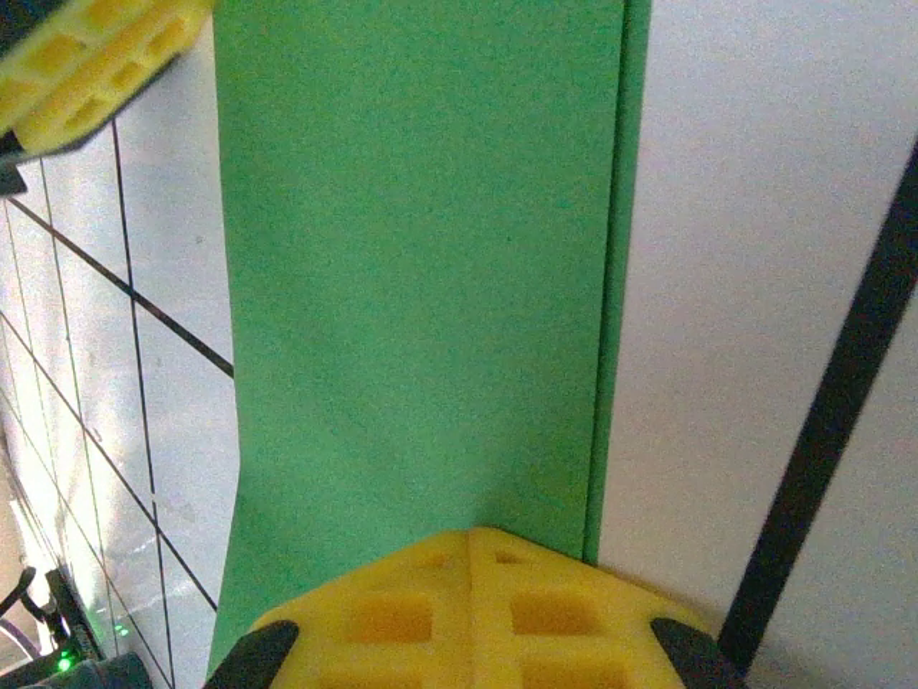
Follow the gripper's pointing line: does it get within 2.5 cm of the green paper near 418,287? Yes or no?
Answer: no
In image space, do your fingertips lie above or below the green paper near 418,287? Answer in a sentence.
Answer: The fingertips appear below the green paper near 418,287 in the picture.
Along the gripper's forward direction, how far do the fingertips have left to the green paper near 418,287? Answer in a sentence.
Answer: Looking down the gripper's axis, the fingertips are behind the green paper near 418,287 by 1.5 cm.
